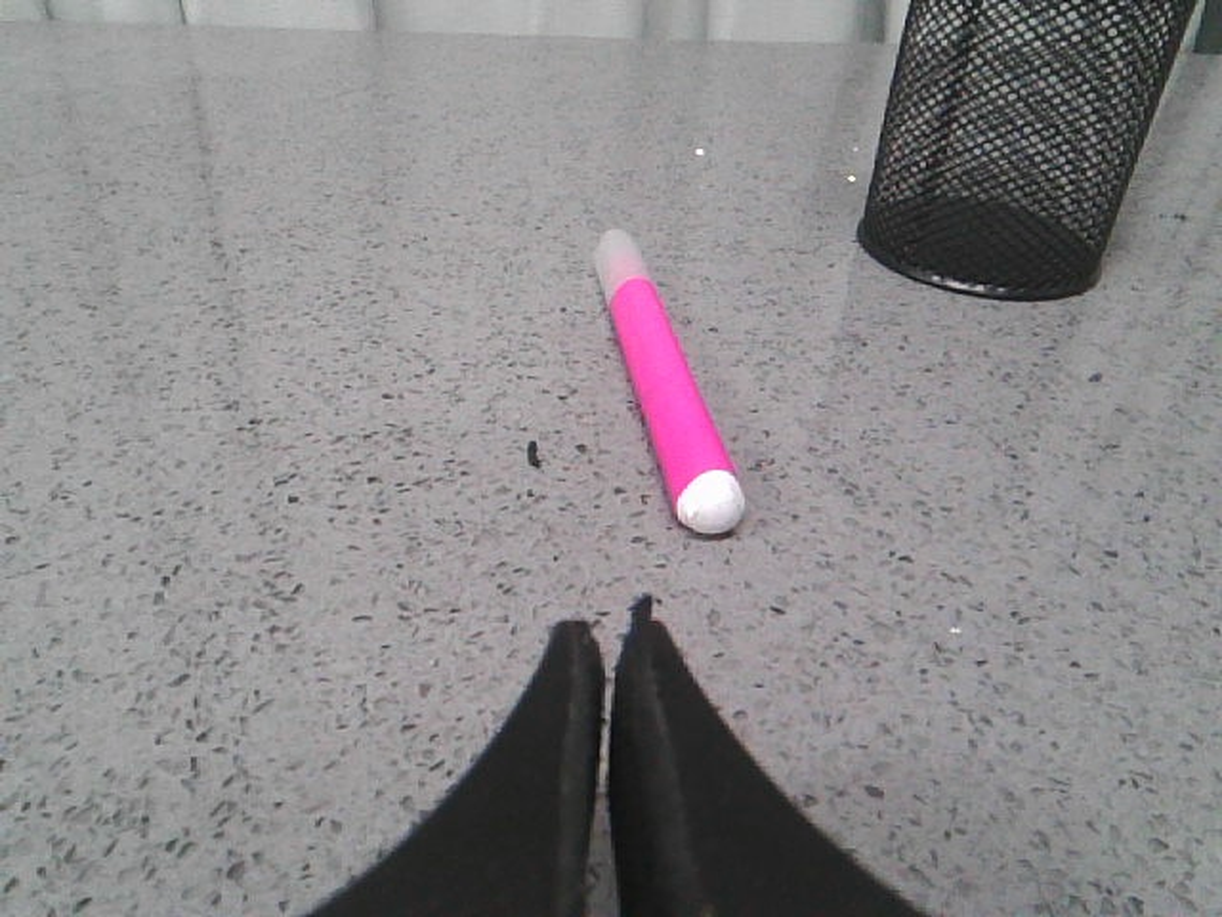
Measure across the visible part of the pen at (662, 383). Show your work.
Actual span: about 1.5 cm
Edge pixels: (635, 393), (691, 374)
Span in pixels = sqrt((691 - 635)^2 + (393 - 374)^2) = 59 px
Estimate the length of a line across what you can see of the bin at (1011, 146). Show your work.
Actual span: about 7.8 cm
Edge pixels: (886, 102), (1137, 160)
Span in pixels = sqrt((1137 - 886)^2 + (160 - 102)^2) = 258 px
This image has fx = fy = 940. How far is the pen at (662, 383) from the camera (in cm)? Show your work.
Depth = focal length * actual span / span in pixels = 940 * 1.5 / 59 = 23.9 cm
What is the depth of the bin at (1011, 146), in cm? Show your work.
Depth = focal length * actual span / span in pixels = 940 * 7.8 / 258 = 28.4 cm
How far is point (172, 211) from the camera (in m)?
0.330
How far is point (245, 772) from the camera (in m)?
0.151
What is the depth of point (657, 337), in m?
0.248
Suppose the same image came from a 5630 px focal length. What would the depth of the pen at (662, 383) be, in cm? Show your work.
Depth = focal length * actual span / span in pixels = 5630 * 1.5 / 59 = 143.1 cm
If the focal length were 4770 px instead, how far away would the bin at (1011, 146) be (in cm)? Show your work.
Depth = focal length * actual span / span in pixels = 4770 * 7.8 / 258 = 144.2 cm
